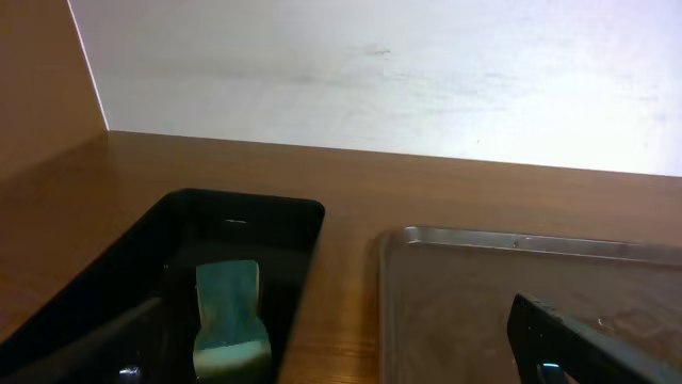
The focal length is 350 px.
(1) whats closer to the camera the spot at <461, 30> or the spot at <489, 284>
Return JSON.
Solution: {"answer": "spot at <489, 284>"}
(2) depth of the spot at <320, 138>
In mm, please. Return JSON.
Solution: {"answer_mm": 635}
(3) What is the depth value of the spot at <650, 96> (mm)? Return JSON.
Solution: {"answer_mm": 528}
(4) which of the spot at <385, 132> and the spot at <152, 287> does the camera see from farther away
Return JSON.
Solution: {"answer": "spot at <385, 132>"}
(5) What's the z-distance of the spot at <100, 177> from the camera (mm)? Return JSON.
Solution: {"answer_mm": 519}
(6) Compute the norm of the vector from the spot at <100, 177> to the spot at <152, 287>. In mm, please. Return JSON.
Solution: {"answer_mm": 279}
